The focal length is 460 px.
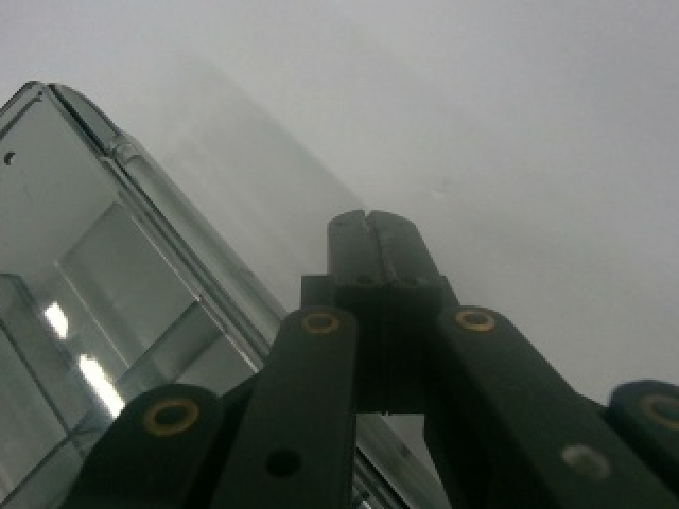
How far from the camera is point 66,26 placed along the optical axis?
0.174m

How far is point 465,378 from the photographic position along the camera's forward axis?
0.206 feet

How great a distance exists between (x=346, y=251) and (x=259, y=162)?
0.212ft

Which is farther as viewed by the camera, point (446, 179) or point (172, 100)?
point (172, 100)

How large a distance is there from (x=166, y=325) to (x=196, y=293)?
1.4 cm

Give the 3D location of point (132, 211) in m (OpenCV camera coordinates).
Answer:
(-0.067, -0.014, 0.148)

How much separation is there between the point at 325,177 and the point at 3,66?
14.4 centimetres

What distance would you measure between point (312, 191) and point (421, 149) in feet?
0.111

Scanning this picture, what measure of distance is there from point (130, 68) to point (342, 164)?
0.292ft

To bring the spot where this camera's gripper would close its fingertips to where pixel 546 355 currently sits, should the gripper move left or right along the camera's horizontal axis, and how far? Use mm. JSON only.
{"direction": "right", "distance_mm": 45}

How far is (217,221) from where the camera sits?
144 mm

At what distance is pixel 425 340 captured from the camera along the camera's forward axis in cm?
7.8

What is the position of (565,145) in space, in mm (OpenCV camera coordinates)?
(60, -29, 124)

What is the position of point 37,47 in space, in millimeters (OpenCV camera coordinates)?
(-117, -80, 176)

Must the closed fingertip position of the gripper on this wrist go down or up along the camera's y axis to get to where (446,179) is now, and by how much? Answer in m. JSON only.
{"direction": "up", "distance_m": 0.028}

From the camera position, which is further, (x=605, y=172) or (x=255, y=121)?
(x=255, y=121)

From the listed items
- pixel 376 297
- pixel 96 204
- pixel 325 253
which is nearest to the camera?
pixel 376 297

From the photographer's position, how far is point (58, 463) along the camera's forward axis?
142 millimetres

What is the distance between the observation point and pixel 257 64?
0.151 m

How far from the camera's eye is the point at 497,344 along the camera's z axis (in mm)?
68

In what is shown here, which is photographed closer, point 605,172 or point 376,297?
point 376,297

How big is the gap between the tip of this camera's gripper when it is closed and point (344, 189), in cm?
3.6

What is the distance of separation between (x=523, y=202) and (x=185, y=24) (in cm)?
12.8

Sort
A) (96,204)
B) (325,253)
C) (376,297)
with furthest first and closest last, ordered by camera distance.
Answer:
(96,204) → (325,253) → (376,297)

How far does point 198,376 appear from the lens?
5.39 inches

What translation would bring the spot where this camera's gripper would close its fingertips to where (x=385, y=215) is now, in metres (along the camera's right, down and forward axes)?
(0.005, -0.017, 0.015)

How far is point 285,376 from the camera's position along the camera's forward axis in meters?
0.061
